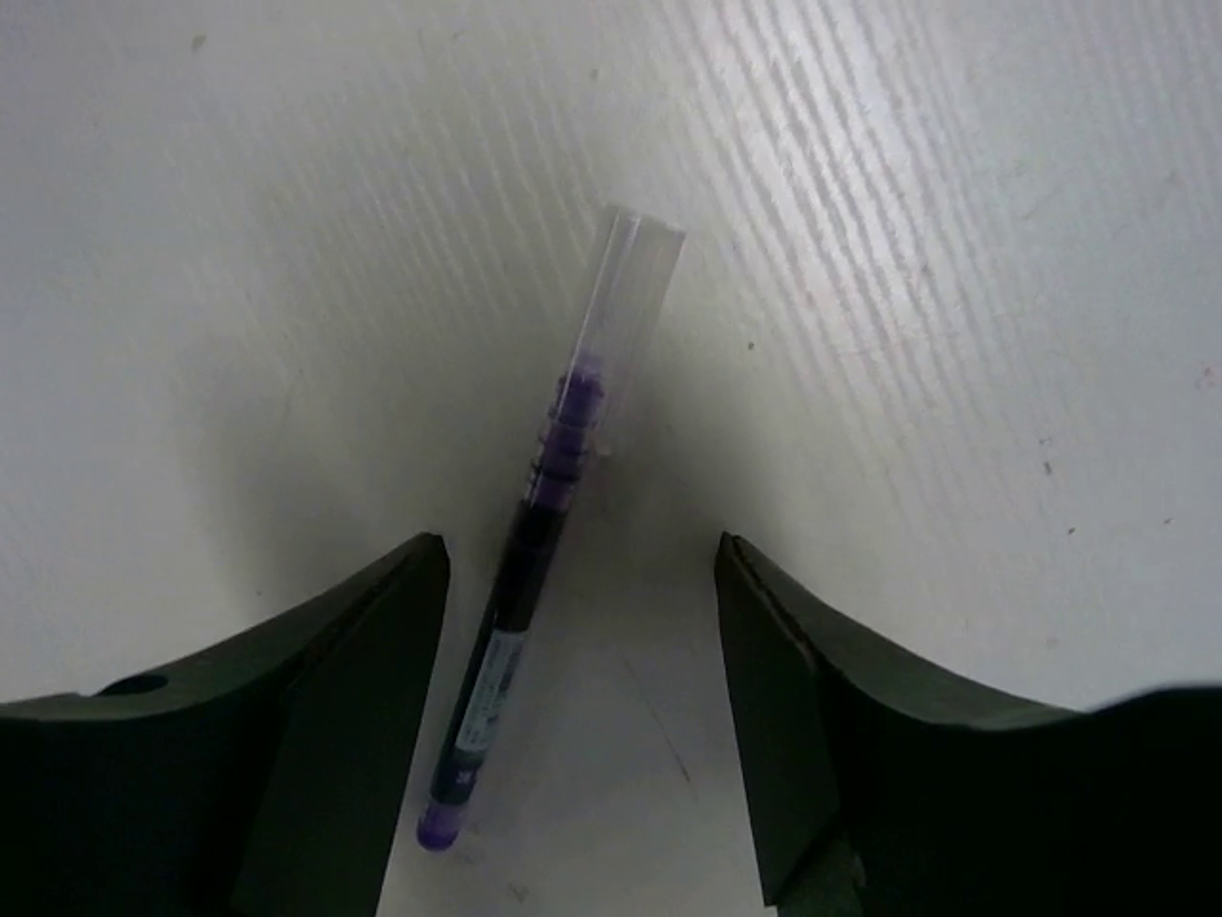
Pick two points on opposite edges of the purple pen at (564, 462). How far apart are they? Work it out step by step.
Actual size: about 14.1 cm
Endpoints: (436, 849), (646, 218)
Size in pixels = sqrt((646 - 436)^2 + (849 - 218)^2) = 665 px
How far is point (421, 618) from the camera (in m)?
0.129
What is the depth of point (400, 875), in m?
0.179
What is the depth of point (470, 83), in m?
0.131
